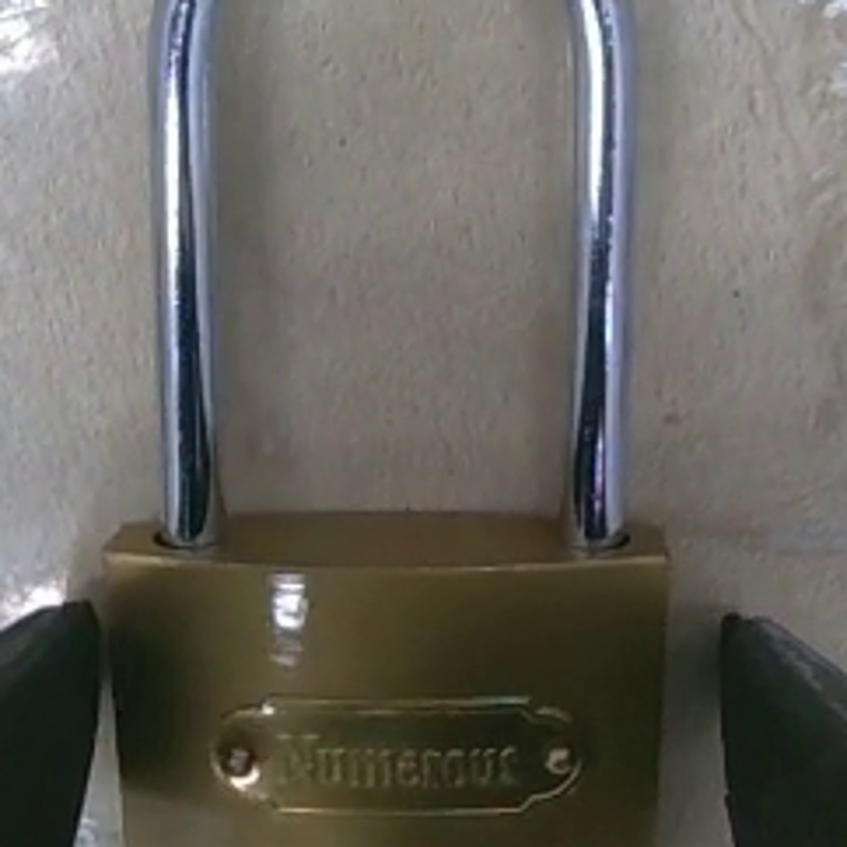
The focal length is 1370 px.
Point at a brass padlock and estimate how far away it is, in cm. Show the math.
Pixel: (393, 715)
Edge pixels: (162, 383), (624, 383)
Size in the image = 624 − 162 = 462 px
True size ≈ 4.8 cm
Depth = focal length × true size ÷ size in the image = 1370 × 4.8 ÷ 462 = 14.2 cm
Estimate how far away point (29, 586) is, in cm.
15.0
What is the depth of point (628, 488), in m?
0.146
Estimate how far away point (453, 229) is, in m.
0.140
